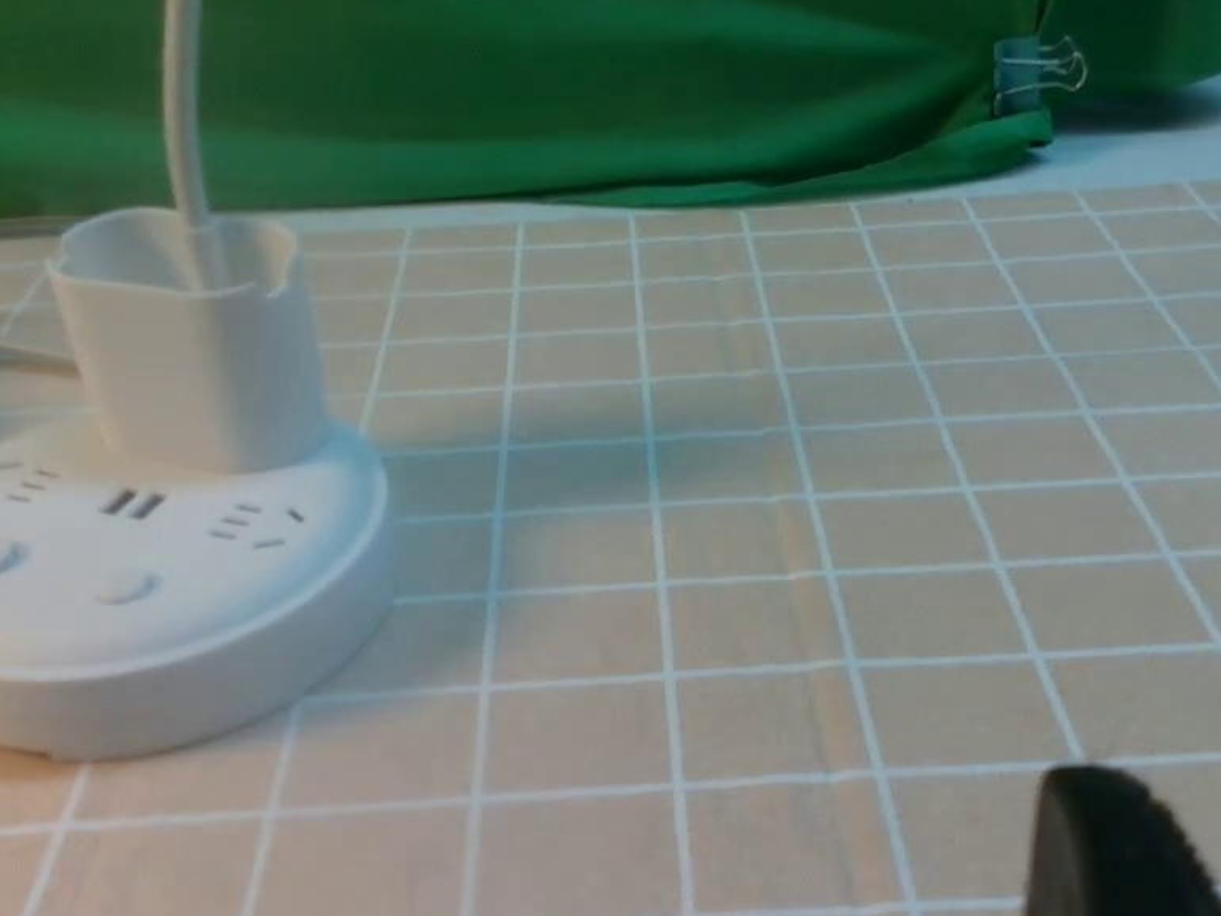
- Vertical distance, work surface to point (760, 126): 2.5cm
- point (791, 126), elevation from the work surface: 2.5cm
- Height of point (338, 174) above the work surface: 1.6cm
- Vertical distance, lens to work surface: 25.8cm
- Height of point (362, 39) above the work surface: 7.2cm
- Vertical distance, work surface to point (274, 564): 3.1cm
